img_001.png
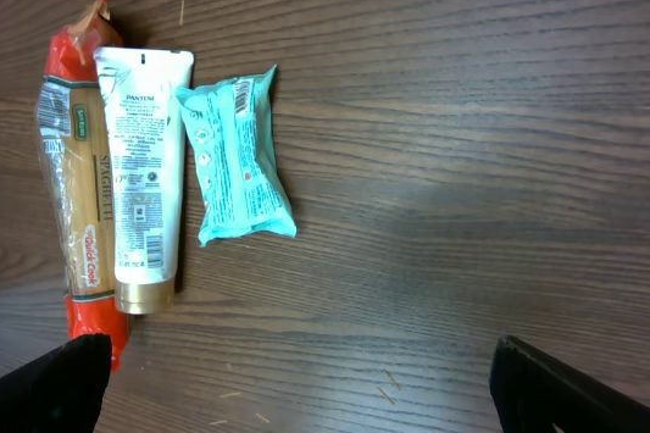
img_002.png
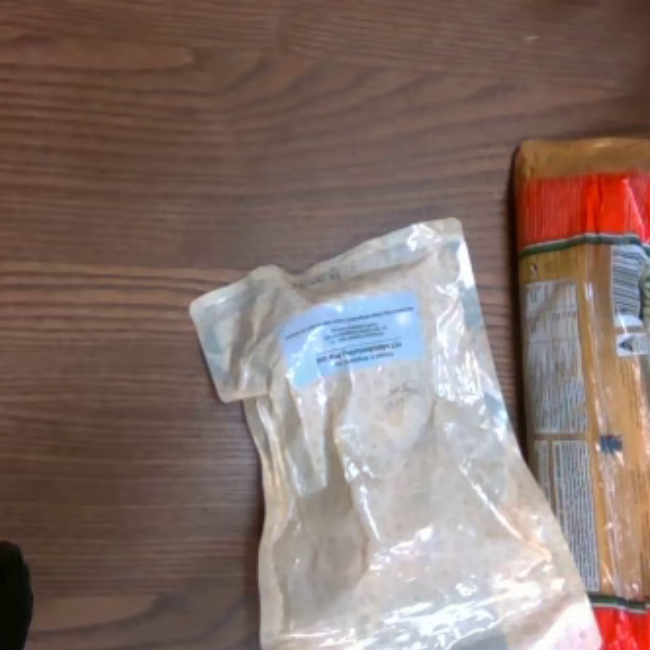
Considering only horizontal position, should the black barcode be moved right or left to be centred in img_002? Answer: left
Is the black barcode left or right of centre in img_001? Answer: left
